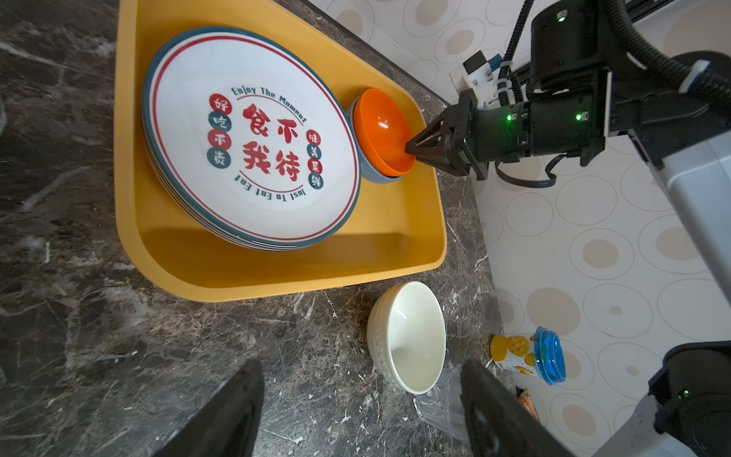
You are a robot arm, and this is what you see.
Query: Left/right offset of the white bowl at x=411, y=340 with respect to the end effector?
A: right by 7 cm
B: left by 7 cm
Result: A
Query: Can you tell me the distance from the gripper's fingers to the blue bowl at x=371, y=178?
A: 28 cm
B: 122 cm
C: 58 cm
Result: A
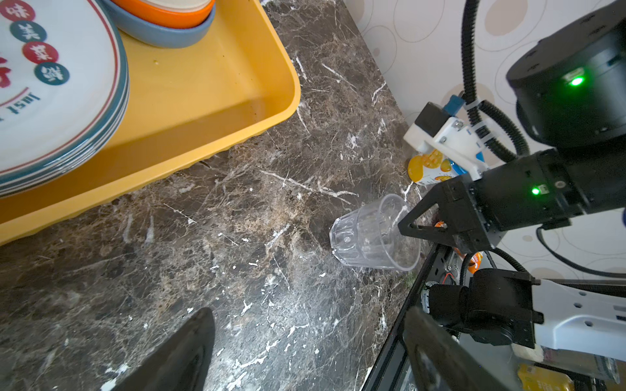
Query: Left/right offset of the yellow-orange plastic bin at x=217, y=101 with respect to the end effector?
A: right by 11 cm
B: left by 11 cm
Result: B
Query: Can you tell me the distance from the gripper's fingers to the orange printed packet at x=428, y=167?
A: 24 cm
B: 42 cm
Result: B
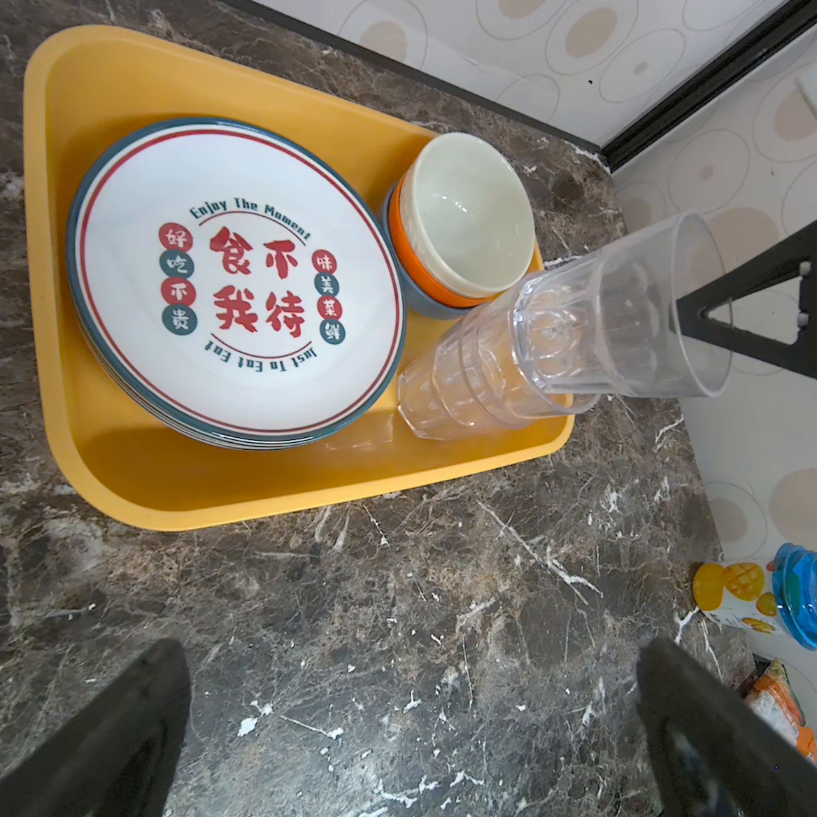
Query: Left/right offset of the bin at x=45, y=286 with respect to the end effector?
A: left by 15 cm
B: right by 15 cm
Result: A
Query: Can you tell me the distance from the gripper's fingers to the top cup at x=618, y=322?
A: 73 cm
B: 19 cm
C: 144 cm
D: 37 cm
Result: B
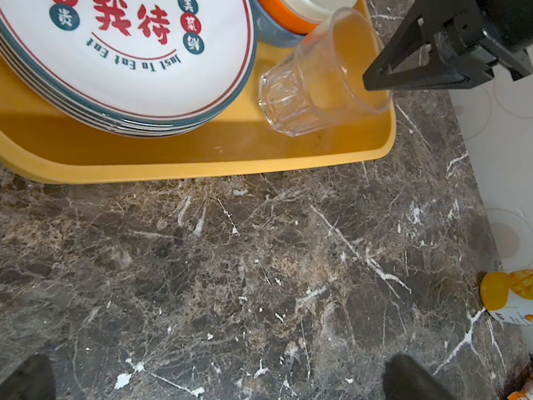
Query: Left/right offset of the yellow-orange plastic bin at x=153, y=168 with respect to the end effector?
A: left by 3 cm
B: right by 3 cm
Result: A
